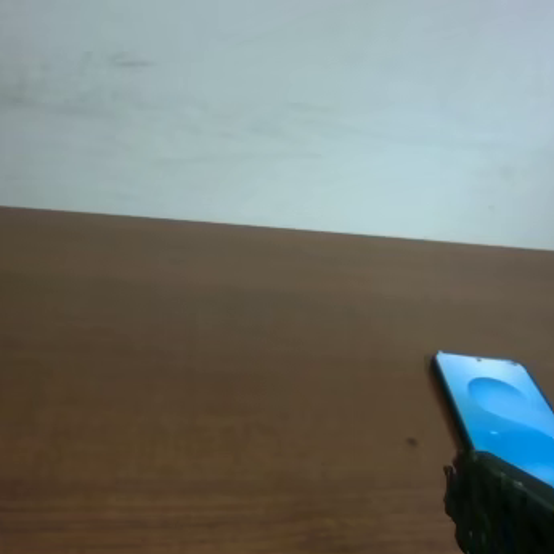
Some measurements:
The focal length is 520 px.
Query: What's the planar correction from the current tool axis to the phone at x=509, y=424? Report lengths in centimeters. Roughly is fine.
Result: Right by 20 centimeters / down by 17 centimeters.
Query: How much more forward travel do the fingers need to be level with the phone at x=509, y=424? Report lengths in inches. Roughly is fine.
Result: 8 inches.
